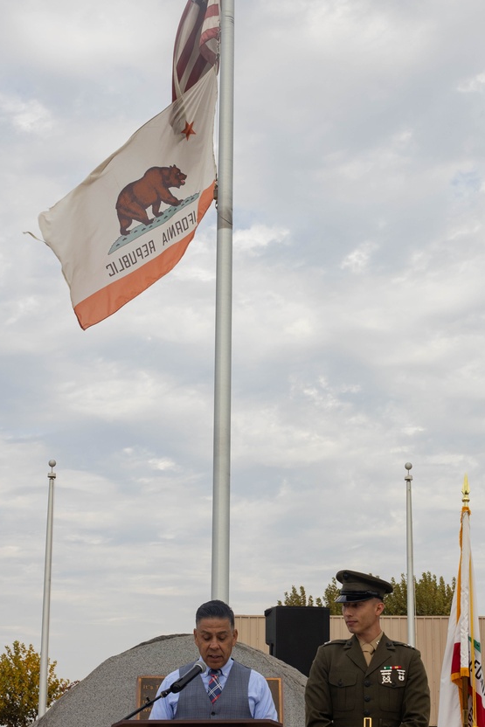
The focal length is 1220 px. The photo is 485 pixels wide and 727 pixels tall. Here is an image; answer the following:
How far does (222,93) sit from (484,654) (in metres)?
31.5

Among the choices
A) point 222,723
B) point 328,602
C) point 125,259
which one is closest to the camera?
point 222,723

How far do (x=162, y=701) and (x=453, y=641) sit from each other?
2817mm

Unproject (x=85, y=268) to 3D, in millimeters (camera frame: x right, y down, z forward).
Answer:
(-1431, -859, 11226)

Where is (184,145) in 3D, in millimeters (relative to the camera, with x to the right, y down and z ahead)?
(-534, -2025, 11521)

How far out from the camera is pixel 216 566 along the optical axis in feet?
32.4

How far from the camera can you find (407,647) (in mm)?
6037

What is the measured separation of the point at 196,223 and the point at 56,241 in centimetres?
132

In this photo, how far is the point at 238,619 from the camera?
126 ft

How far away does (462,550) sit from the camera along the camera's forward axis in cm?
802

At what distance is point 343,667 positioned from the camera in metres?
5.81

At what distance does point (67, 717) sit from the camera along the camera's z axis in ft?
25.2

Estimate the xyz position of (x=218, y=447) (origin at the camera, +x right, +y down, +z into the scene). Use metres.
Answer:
(-0.21, 0.73, 10.53)

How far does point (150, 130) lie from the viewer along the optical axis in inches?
455

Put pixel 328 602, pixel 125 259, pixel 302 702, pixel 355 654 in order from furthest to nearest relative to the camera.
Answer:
pixel 328 602 → pixel 125 259 → pixel 302 702 → pixel 355 654

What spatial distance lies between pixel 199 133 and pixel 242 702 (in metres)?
7.03

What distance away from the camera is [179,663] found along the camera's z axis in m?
7.88

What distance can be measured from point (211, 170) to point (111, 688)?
206 inches

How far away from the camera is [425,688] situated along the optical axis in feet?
18.9

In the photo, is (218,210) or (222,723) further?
(218,210)

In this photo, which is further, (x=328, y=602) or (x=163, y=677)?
(x=328, y=602)

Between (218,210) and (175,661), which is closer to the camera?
(175,661)

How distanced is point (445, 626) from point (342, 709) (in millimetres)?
34462
